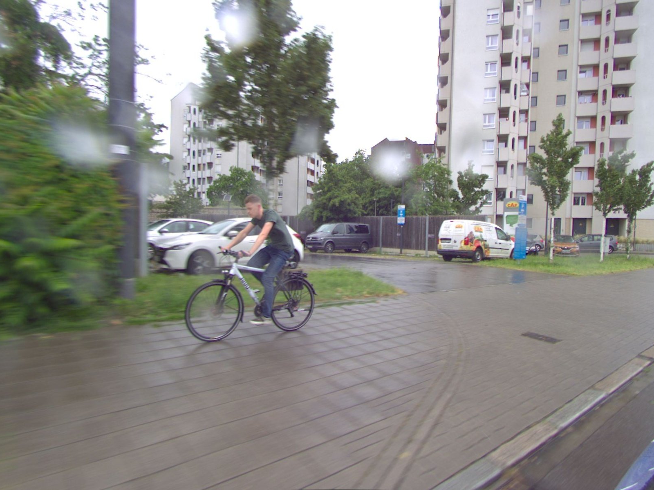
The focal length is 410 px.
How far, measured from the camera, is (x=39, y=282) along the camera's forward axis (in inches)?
186

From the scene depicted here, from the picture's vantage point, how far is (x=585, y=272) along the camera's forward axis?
1404 cm

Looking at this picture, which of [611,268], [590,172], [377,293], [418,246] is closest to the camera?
[377,293]

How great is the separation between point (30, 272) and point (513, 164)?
45.0 metres

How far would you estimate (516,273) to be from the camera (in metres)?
12.9

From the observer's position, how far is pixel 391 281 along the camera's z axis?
9.82m

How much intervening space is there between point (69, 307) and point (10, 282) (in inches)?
31.7

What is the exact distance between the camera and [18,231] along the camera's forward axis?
4.69 meters

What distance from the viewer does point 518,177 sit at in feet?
135

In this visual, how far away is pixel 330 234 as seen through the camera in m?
25.3

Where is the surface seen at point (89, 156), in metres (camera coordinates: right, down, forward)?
(-3.03, -1.10, 5.29)

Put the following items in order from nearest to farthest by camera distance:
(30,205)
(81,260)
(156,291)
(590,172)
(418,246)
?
(30,205)
(81,260)
(156,291)
(418,246)
(590,172)

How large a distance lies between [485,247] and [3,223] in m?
16.5

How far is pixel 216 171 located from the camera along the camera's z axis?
78.0 m

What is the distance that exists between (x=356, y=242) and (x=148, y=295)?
66.7 ft

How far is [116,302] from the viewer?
581 cm

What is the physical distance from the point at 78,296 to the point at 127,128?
8.08 feet

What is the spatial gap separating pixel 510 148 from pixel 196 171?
58.9 m

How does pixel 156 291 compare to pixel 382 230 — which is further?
pixel 382 230

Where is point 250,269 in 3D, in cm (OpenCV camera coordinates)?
(-93, 29, 502)

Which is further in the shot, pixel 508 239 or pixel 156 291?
pixel 508 239

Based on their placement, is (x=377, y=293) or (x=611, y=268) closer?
(x=377, y=293)

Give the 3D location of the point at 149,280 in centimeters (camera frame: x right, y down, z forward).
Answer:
(-371, 72, 868)
